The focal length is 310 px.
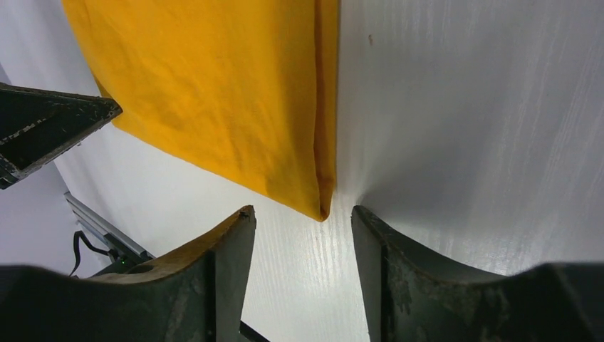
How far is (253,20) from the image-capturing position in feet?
0.404

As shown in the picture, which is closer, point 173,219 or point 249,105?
point 249,105

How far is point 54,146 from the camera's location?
21.3 centimetres

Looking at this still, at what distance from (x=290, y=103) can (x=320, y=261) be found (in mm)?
102

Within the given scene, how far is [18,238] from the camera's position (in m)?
0.617

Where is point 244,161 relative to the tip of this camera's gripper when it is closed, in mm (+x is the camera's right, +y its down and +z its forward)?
(-34, -26, 28)

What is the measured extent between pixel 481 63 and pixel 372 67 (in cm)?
3.5

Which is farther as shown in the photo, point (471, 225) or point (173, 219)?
point (173, 219)

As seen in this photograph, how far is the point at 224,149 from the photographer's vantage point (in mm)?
184

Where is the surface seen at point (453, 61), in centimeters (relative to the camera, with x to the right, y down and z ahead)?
(4.6, -3.5, 9.4)

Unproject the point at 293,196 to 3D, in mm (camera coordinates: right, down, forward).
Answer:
(-6, 11, 163)

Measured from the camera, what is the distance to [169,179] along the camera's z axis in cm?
26.8

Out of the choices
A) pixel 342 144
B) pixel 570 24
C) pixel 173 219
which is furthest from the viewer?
pixel 173 219

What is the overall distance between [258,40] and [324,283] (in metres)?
0.147

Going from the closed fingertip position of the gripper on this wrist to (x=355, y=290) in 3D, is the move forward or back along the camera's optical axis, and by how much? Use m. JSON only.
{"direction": "forward", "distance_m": 0.031}

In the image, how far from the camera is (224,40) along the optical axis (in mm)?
143

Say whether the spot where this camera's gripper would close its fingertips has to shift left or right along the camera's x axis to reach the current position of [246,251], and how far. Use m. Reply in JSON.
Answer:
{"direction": "left", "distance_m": 0.024}

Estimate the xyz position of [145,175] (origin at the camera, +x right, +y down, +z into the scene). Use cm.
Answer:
(-15.5, 0.1, 29.9)

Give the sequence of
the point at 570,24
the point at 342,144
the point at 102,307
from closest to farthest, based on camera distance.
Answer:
the point at 102,307
the point at 570,24
the point at 342,144

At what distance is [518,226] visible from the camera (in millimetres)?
106

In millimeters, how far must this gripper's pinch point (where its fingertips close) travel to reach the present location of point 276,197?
30

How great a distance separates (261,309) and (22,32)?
0.380 meters

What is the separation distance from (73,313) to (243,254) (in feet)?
0.282

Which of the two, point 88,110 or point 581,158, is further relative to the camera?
point 88,110

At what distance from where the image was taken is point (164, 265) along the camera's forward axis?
77 millimetres

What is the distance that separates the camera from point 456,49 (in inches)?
3.65

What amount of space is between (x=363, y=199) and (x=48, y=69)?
379mm
